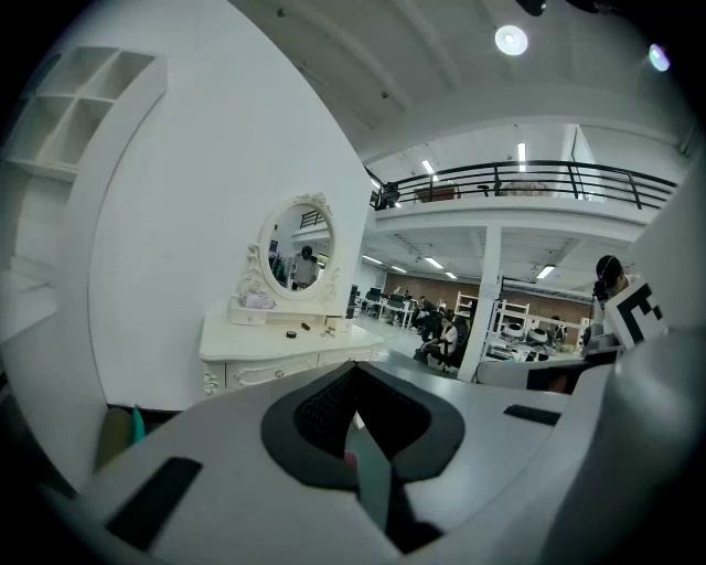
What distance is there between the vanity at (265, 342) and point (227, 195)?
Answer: 73.1 centimetres
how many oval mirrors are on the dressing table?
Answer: Just one
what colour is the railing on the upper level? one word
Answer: Black
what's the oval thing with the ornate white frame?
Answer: A mirror
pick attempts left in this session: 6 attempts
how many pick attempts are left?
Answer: 6 attempts
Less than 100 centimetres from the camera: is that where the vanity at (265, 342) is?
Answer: yes
